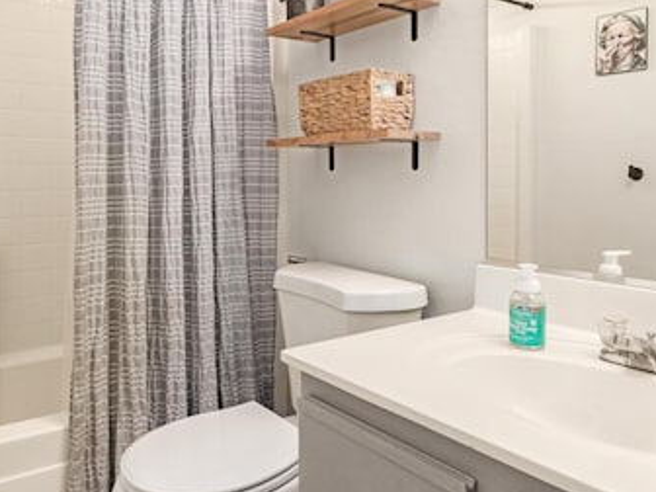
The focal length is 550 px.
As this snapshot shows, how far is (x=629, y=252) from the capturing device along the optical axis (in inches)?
44.1

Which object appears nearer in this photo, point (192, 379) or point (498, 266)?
point (498, 266)

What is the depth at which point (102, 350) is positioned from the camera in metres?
1.55

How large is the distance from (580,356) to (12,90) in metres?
2.26

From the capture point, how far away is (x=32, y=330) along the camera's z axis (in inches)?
90.6

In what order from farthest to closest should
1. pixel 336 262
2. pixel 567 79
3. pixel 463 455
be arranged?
pixel 336 262
pixel 567 79
pixel 463 455

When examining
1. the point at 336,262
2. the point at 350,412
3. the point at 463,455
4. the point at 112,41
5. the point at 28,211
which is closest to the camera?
the point at 463,455

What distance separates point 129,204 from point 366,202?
690 millimetres

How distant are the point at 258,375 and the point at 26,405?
1096 mm

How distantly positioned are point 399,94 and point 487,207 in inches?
14.4

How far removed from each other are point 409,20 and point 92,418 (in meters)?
1.41

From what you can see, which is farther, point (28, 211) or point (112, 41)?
point (28, 211)

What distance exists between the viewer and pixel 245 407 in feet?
5.22

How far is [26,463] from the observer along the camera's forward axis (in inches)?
59.7

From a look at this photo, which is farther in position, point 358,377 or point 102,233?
point 102,233

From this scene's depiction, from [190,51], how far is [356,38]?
52 cm

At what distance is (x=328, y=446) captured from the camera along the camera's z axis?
937 mm

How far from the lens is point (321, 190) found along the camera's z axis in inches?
71.4

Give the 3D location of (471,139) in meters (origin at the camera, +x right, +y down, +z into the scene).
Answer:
(0.35, -0.27, 1.35)

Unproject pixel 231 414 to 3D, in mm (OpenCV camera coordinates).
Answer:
(-267, 447, 1535)

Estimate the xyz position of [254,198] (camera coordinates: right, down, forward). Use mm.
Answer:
(-249, -165, 1814)

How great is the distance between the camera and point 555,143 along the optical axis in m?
1.23

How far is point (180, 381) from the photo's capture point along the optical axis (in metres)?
1.67
